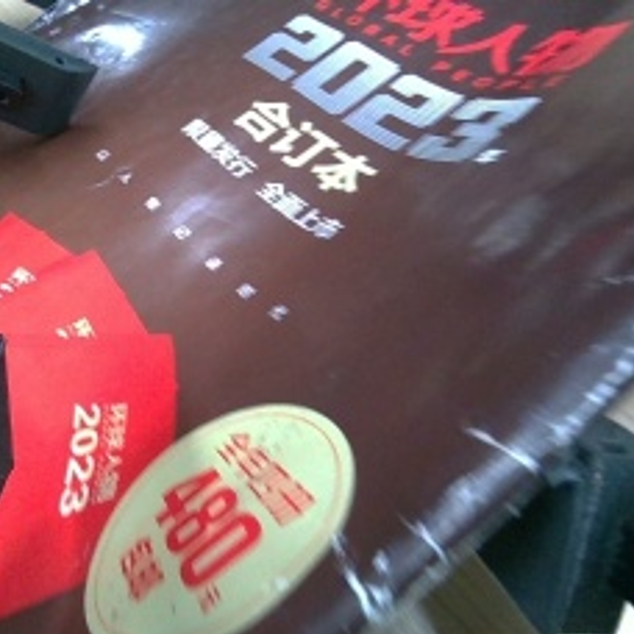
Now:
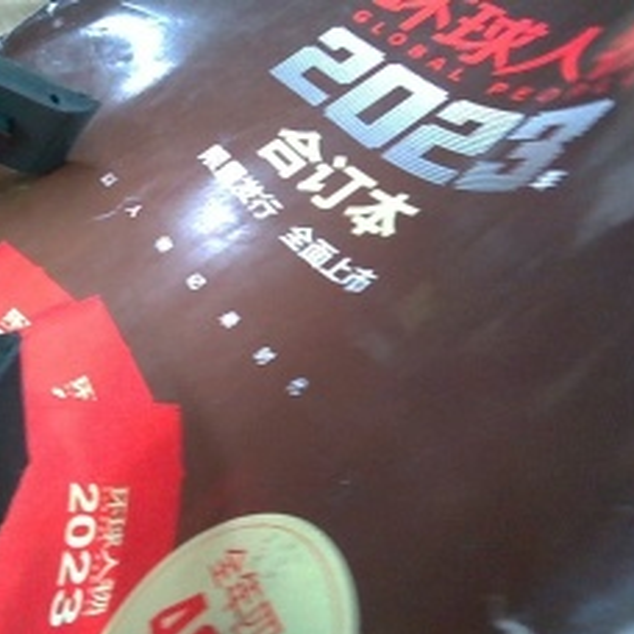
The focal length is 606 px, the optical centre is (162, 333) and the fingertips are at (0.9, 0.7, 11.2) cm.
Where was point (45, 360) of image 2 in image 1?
[49, 307]
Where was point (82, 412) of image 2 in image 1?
[83, 348]
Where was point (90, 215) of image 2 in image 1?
[87, 184]
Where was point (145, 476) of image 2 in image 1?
[144, 392]
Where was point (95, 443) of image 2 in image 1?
[96, 372]
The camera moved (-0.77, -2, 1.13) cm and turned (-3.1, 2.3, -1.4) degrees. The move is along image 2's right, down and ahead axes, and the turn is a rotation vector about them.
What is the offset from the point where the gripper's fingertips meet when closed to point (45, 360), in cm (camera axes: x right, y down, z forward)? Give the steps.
Match in image 1: (49, 307)
Lens distortion: small
With the camera's turn undone = (49, 307) rotated by (3.1, -2.3, 1.4) degrees = (24, 271)
Disparity in y = 271 - 360 = -89 px
Pixels from centre = 271 - 333 = -62 px
Depth = (focal length * move down - pixels from centre * move ahead) / disparity = (606 * (-2) - (-62) * 1.13) / (-89) = (-1212 - (-70.06)) / (-89) = -1141.94 / (-89) = 12.8 cm
Right of the camera = (x - centre x) * depth / focal length = (45 - 162) * 12.8 / 606 = -2.5 cm
Down from the camera = (y - centre y) * depth / focal length = (360 - 333) * 12.8 / 606 = 0.6 cm
From the fingertips = (right, down, depth) - fingertips = (-2.5, 0.6, 12.8) - (0.9, 0.7, 11.2) = (-3.4, -0.1, 1.6) cm
Would closing now pinch that exact spot? no
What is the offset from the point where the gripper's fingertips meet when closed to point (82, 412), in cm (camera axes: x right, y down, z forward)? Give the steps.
Match in image 1: (83, 348)
Lens distortion: small
With the camera's turn undone = (83, 348) rotated by (3.1, -2.3, 1.4) degrees = (58, 313)
Disparity in y = 313 - 412 = -99 px
Pixels from centre = 313 - 333 = -20 px
Depth = (focal length * move down - pixels from centre * move ahead) / disparity = (606 * (-2) - (-20) * 1.13) / (-99) = (-1212 - (-22.6)) / (-99) = -1189.4 / (-99) = 12.0 cm
Right of the camera = (x - centre x) * depth / focal length = (82 - 162) * 12.0 / 606 = -1.6 cm
Down from the camera = (y - centre y) * depth / focal length = (412 - 333) * 12.0 / 606 = 1.6 cm
From the fingertips = (right, down, depth) - fingertips = (-1.6, 1.6, 12.0) - (0.9, 0.7, 11.2) = (-2.5, 0.9, 0.8) cm
Would closing now pinch that exact spot? maybe
